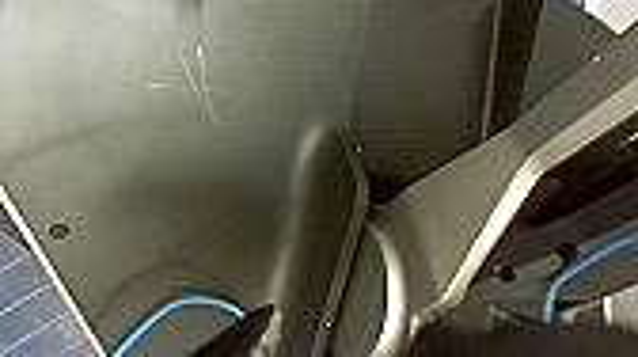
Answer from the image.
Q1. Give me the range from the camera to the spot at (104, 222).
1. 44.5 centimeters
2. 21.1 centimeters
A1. 2

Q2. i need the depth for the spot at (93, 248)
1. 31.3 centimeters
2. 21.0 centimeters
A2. 2

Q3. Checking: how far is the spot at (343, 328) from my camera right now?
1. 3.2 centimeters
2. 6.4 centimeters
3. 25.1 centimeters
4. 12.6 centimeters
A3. 3

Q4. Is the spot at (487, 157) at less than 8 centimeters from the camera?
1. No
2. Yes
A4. 1

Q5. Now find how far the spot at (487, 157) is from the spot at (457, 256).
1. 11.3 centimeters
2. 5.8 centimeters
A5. 2

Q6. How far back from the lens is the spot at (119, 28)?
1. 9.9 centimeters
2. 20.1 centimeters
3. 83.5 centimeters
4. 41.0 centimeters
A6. 2

